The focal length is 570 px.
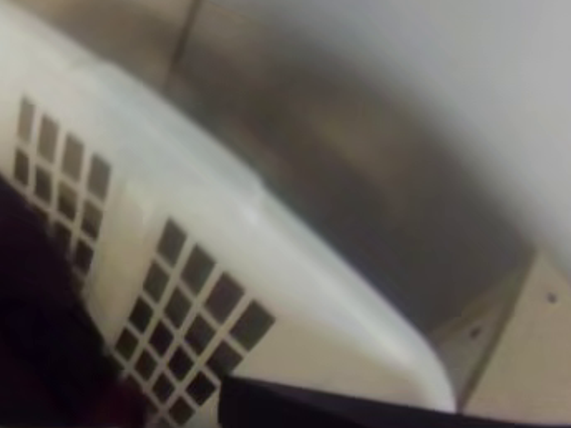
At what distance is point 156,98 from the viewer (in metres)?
0.287

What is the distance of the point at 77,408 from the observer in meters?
0.348

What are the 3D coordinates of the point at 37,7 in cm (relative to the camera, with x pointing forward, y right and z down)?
(76.9, -35.2, -32.1)

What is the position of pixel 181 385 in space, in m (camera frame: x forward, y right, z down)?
(0.363, -0.065, 0.113)

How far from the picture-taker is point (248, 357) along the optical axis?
0.307 m

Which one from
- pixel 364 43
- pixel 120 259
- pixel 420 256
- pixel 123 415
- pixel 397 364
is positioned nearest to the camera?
pixel 397 364

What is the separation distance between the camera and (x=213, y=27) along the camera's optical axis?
0.600 m

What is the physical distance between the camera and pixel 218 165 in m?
0.273

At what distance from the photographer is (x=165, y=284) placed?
32.7 cm

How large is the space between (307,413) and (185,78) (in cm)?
62.0

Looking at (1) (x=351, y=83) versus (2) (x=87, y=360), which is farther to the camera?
(1) (x=351, y=83)

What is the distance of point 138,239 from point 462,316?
23.1cm

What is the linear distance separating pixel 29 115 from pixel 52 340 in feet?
0.481

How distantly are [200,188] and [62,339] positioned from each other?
0.519 ft

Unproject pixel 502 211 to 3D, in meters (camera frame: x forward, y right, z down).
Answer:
(0.494, 0.201, -0.004)

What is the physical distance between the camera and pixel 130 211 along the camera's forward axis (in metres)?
0.313

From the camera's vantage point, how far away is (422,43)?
18.47 inches

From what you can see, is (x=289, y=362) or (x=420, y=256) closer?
(x=289, y=362)

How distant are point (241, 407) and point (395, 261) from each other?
50.5 centimetres

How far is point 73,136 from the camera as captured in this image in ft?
1.005

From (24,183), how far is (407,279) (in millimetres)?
397

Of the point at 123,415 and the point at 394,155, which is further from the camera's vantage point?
the point at 394,155

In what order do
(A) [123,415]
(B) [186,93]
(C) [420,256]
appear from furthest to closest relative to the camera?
(B) [186,93] > (C) [420,256] > (A) [123,415]
